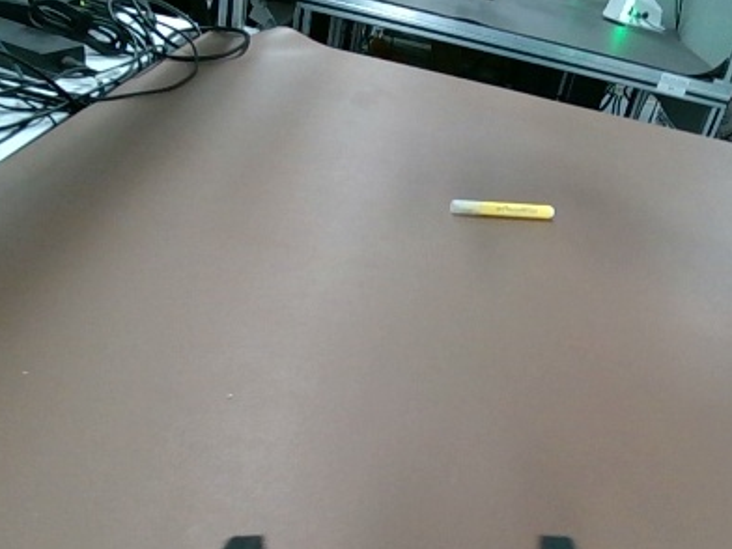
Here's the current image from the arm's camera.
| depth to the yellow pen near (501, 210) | 0.870 m |
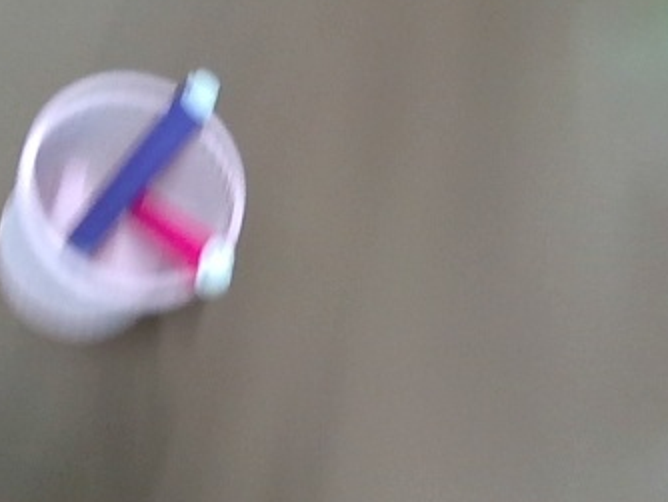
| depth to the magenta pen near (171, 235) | 0.335 m |
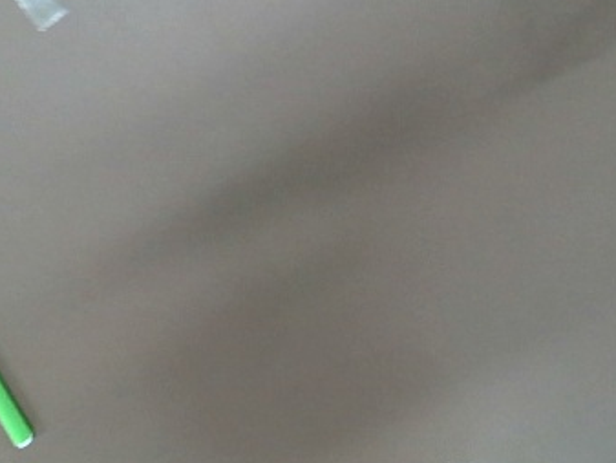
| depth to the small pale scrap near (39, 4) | 0.457 m |
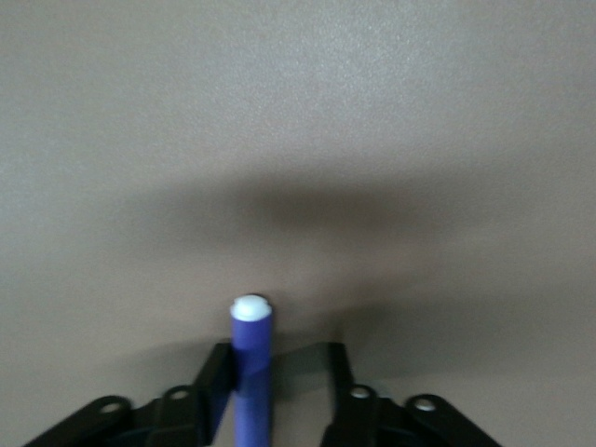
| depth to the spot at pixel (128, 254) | 0.143 m |
